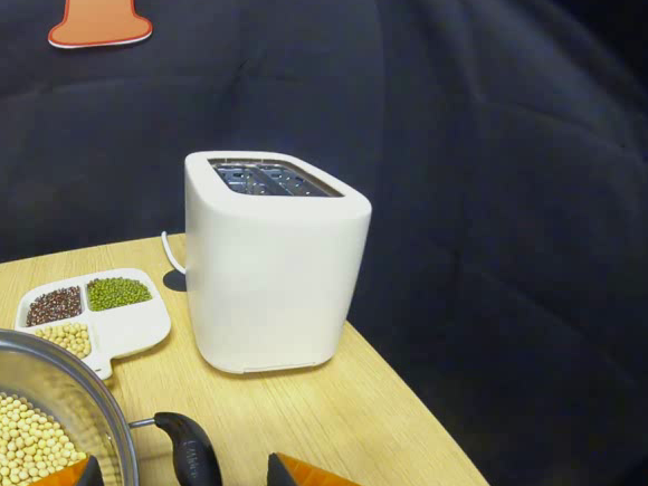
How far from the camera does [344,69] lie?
0.614 metres

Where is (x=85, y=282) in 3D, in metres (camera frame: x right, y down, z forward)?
(-0.256, 0.042, 0.323)

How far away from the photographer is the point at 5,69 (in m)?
0.310

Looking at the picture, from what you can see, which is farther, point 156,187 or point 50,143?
point 156,187

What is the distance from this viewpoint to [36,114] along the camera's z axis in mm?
373

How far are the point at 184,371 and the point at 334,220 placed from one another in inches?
6.86

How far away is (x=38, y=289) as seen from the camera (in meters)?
0.290

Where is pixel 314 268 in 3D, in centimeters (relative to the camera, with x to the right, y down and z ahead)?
(-0.6, 1.9, 23.4)

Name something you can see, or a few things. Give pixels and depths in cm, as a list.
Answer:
- wooden table [356, 422]: 23.6 cm

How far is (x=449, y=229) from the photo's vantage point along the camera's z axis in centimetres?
62.7

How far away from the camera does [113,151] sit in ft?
1.537

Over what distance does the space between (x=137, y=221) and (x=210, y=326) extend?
383 millimetres

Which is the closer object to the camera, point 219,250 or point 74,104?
point 219,250

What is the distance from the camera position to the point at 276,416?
0.227m

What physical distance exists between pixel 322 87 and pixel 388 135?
149mm

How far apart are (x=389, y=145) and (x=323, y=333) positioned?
1.614ft

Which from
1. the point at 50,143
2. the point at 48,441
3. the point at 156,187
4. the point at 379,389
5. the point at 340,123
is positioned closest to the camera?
the point at 48,441

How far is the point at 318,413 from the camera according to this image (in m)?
0.238
